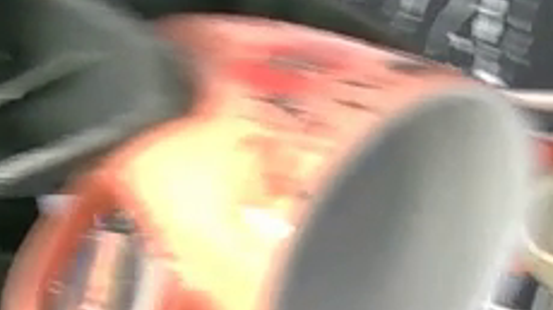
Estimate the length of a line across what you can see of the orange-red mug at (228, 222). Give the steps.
Actual size ~ 10.5 cm
Edge pixels: (76, 185), (494, 289)
Apparent size = sqrt((494 - 76)**2 + (289 - 185)**2) = 431 px
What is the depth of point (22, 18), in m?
0.254
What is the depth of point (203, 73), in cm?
20.6
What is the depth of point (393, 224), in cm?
20.8
